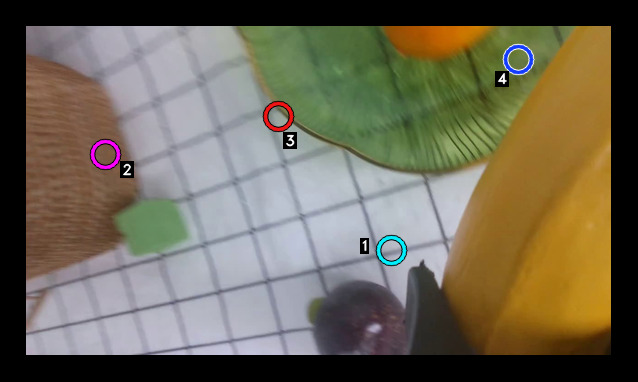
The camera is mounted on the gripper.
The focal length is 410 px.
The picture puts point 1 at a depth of 29 cm.
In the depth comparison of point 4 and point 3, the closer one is point 4.
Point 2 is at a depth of 34 cm.
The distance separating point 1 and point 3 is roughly 13 cm.
